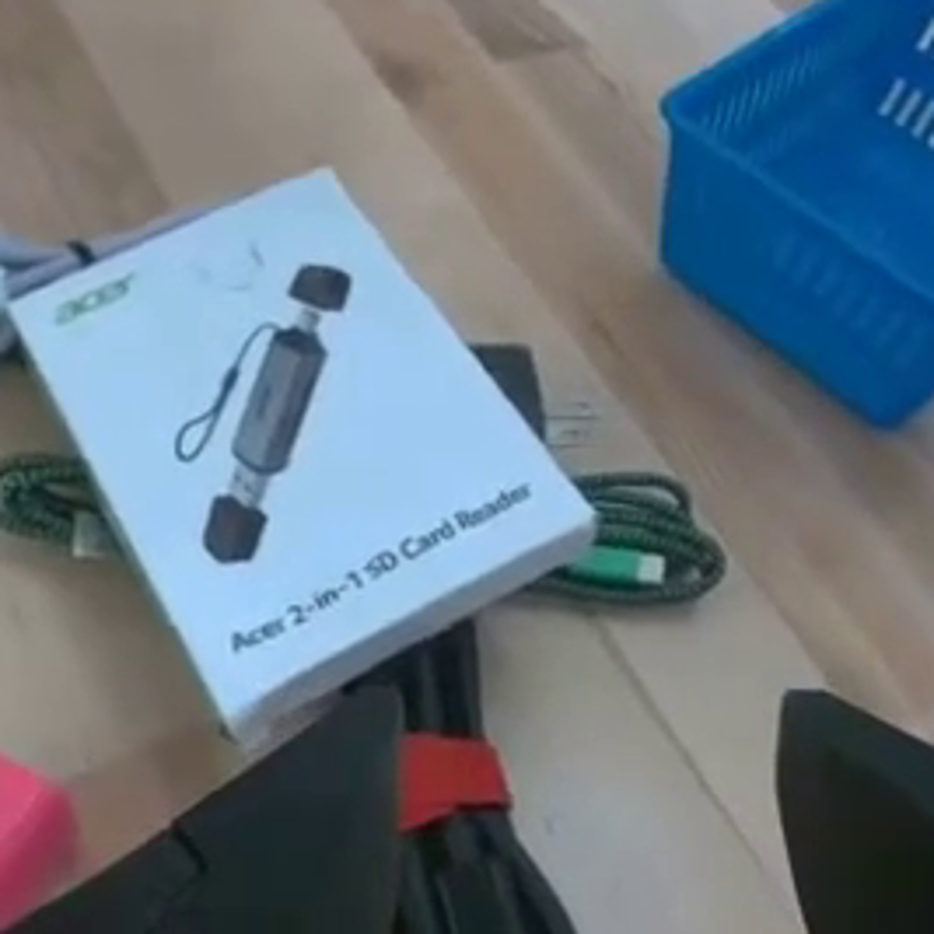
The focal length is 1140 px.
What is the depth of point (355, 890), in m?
0.084
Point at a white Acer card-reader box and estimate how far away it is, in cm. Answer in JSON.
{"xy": [337, 494], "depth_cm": 23.3}
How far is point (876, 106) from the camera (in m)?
0.407
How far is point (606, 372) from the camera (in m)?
0.329
